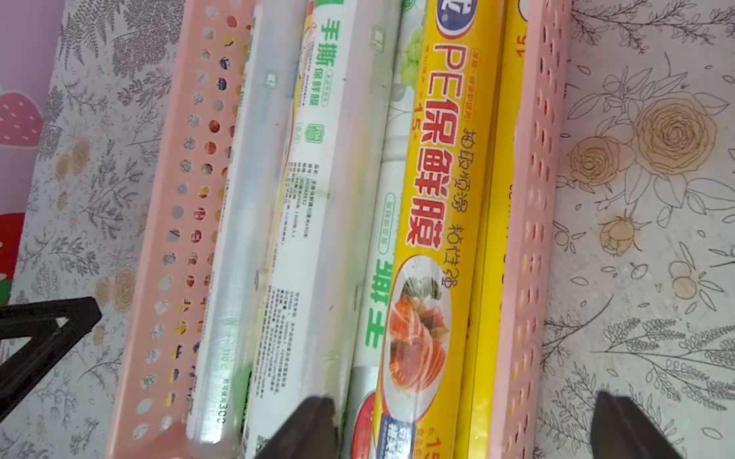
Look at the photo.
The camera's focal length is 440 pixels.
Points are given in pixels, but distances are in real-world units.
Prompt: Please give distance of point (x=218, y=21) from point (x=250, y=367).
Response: 23.0 centimetres.

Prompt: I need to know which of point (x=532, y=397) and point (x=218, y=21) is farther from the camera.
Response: Point (x=218, y=21).

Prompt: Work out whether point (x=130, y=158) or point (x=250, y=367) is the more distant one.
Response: Point (x=130, y=158).

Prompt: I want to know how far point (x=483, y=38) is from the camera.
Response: 20.7 centimetres.

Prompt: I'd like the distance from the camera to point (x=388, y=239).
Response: 24.7 centimetres.

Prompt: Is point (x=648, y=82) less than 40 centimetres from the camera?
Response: Yes.

